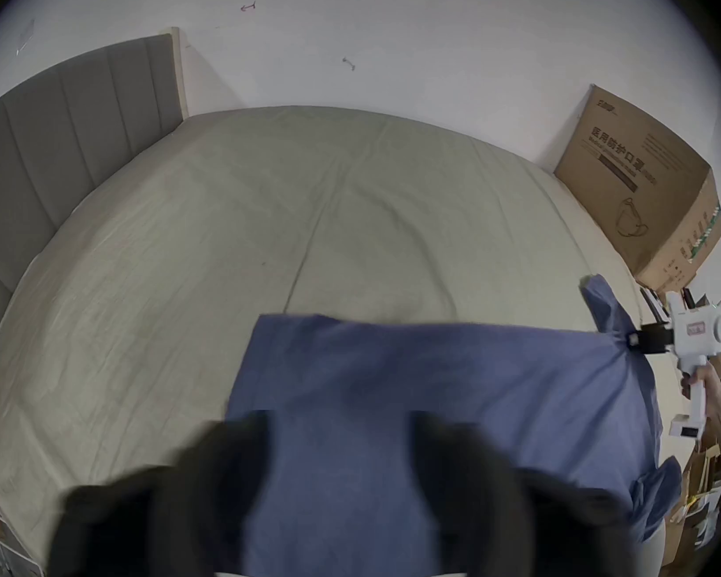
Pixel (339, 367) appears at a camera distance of 184 millimeters.
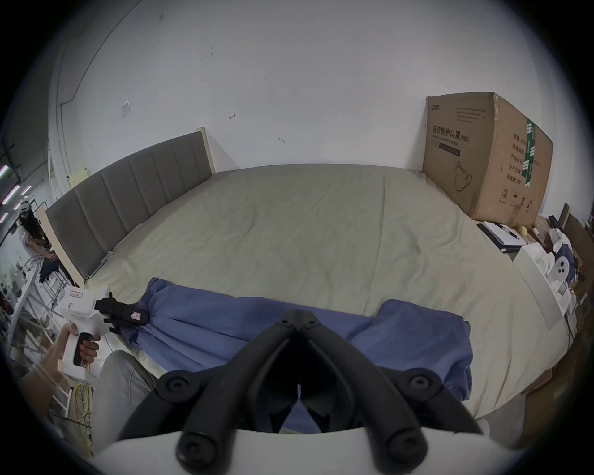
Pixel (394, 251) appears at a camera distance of 370 millimeters.
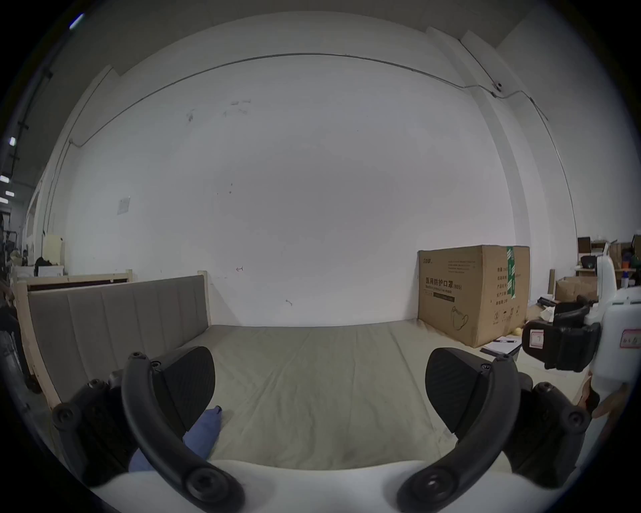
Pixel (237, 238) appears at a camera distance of 1215 millimeters.
